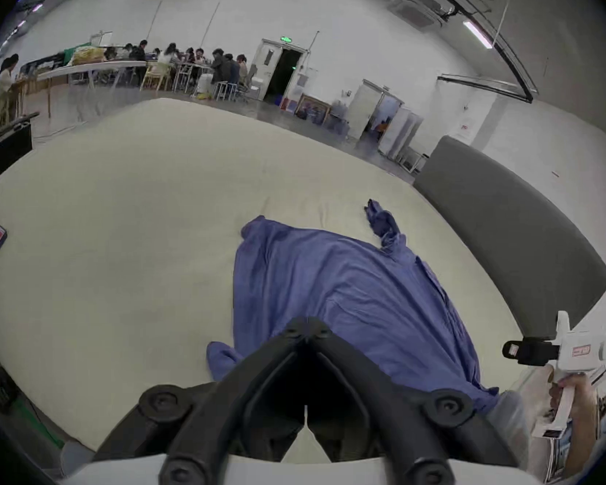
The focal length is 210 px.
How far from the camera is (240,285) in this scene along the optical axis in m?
0.295

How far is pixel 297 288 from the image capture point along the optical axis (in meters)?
0.330

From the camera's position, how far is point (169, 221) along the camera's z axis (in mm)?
324

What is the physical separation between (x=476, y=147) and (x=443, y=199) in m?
7.780

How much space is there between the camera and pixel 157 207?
1.085 feet

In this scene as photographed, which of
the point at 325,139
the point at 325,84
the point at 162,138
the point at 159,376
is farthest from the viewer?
the point at 325,84

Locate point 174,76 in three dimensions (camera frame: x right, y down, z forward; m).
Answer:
(-3.188, -3.978, 3.297)

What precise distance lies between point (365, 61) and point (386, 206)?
7.292 metres

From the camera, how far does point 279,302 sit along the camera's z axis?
0.984 feet

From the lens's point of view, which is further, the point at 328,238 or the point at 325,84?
the point at 325,84

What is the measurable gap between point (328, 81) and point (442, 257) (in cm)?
711.9

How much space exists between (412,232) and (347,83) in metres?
7.121

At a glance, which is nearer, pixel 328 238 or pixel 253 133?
pixel 328 238

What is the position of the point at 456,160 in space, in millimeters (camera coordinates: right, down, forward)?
(1037, -541, 1067)

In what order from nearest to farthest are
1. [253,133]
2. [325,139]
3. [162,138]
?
[162,138] < [253,133] < [325,139]

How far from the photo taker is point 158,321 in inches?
8.07

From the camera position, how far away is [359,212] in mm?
649

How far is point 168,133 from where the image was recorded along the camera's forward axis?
58.2cm

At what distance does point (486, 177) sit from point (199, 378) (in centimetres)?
144.4

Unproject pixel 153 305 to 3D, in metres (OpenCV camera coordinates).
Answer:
(-0.192, 0.083, 0.215)

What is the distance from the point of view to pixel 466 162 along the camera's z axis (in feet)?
3.256

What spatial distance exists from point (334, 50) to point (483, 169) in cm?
683.3
